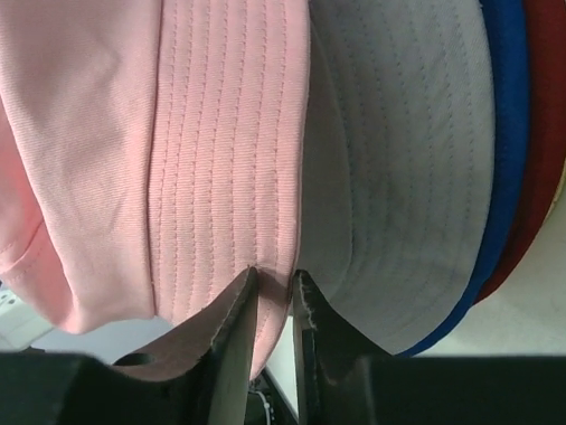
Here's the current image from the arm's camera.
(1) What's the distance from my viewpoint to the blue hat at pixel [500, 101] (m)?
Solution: 0.143 m
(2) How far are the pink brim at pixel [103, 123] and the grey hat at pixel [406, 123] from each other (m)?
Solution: 0.105 m
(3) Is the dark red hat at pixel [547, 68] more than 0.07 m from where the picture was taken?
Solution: yes
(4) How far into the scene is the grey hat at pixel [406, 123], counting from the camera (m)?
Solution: 0.154 m
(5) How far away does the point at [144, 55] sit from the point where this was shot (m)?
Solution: 0.145 m
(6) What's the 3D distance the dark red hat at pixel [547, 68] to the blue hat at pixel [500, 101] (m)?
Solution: 0.017 m
